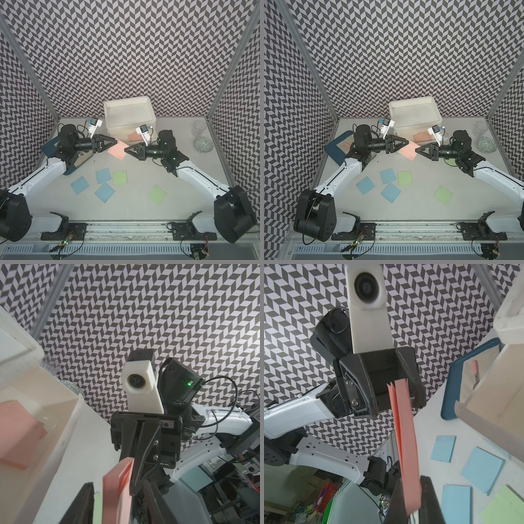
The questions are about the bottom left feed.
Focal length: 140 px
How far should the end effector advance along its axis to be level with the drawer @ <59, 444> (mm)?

83 mm

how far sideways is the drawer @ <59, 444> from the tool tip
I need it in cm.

7.0 cm left

